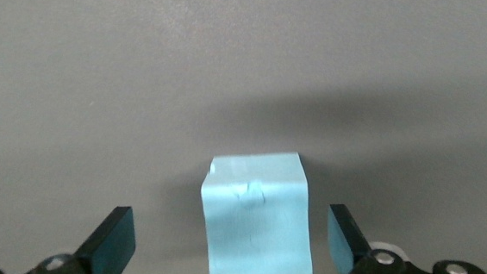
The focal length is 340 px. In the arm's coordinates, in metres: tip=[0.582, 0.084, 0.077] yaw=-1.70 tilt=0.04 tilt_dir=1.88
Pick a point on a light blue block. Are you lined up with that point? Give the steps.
Light blue block: pixel (253, 194)
Going straight down, the gripper lands at: (235, 211)
Gap right in the picture ≈ 0.010 m
Gap up in the picture ≈ 0.010 m
Picture right, in the arm's axes = (cos(yaw), sin(yaw)) = (cos(-1.70), sin(-1.70)) = (-0.129, -0.992)
Picture up, in the arm's axes = (-sin(yaw), cos(yaw)) = (0.992, -0.129)
Move = gap right × picture right + gap up × picture up = 0.010 × (-0.129, -0.992) + 0.010 × (0.992, -0.129) = (0.009, -0.011) m
Target = tip + move = (0.582, 0.084) + (0.009, -0.011) = (0.591, 0.073) m
Length of the move = √(0.009² + (-0.011)²) = 0.014 m
Lined up (within 0.02 m)? 0.014 < 0.02, so yes
